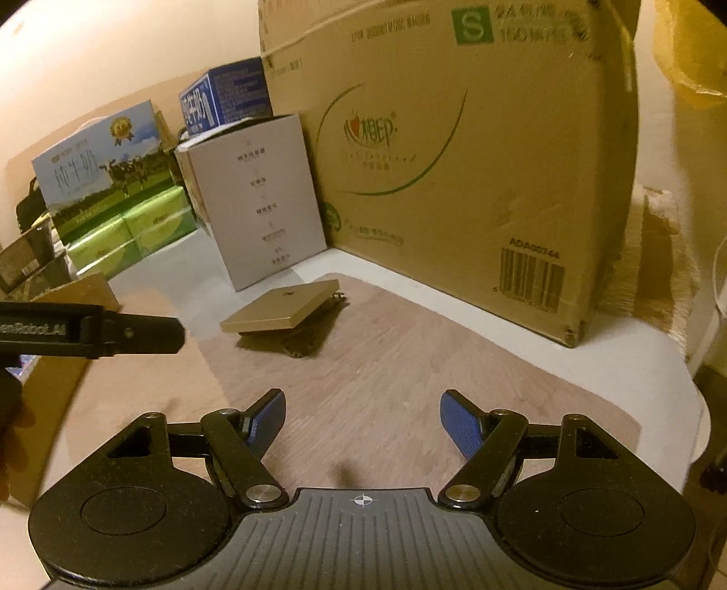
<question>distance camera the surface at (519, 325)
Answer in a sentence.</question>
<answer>The surface at (519, 325) has a depth from the camera of 0.274 m.</answer>
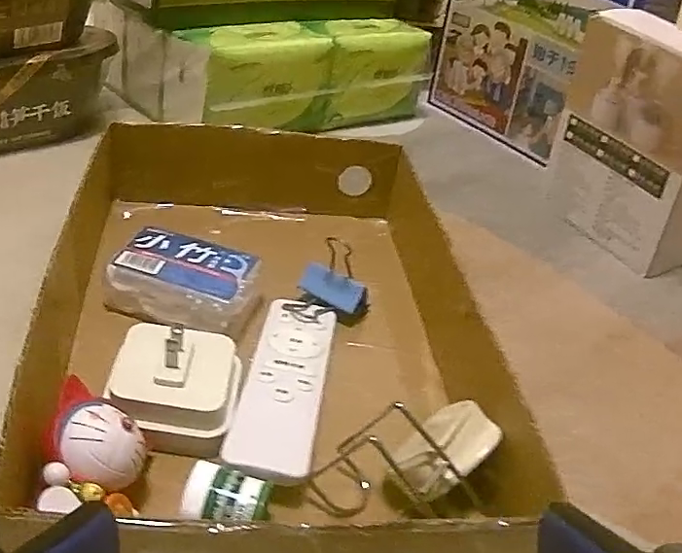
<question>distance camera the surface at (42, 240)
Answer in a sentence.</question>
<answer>The surface at (42, 240) has a depth from the camera of 0.471 m.</answer>
